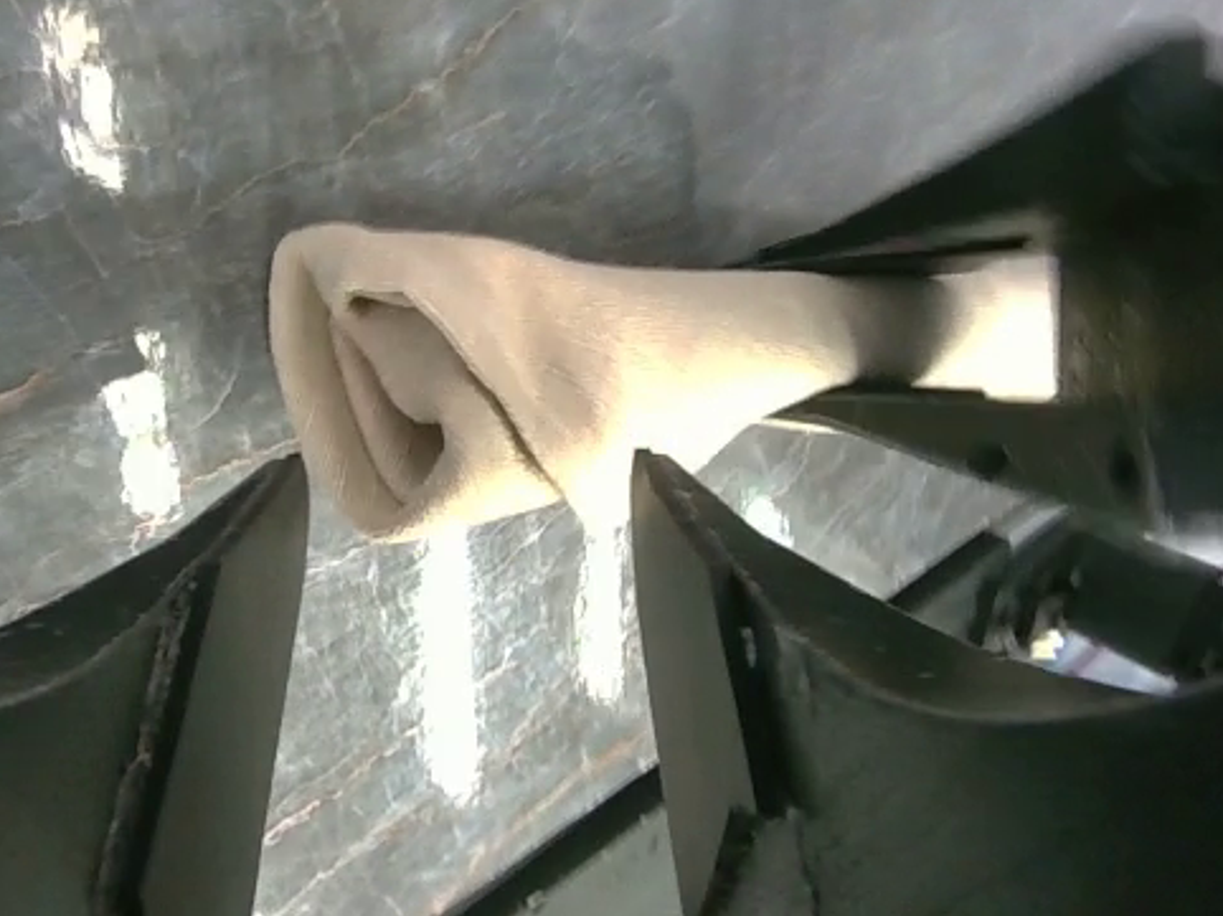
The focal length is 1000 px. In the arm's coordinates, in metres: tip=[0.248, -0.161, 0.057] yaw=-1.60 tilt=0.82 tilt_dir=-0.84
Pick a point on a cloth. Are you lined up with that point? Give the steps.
Cloth: pixel (473, 379)
Spot straight below the gripper: (438, 463)
Error right in the image ≈ 0.010 m
Error up in the image ≈ 0.010 m
Image right, in the arm's axes = (cos(yaw), sin(yaw)) = (cos(-1.60), sin(-1.60)) = (-0.029, -1.000)
Image up, in the arm's axes = (-sin(yaw), cos(yaw)) = (1.000, -0.029)
Move = error right × image right + error up × image up = 0.010 × (-0.029, -1.000) + 0.010 × (1.000, -0.029) = (0.010, -0.010) m
Target = tip + move = (0.248, -0.161) + (0.010, -0.010) = (0.258, -0.171) m
Distance to move = √(0.010² + (-0.010)²) = 0.014 m
Lined up (within 0.02 m)? 0.014 < 0.02, so yes
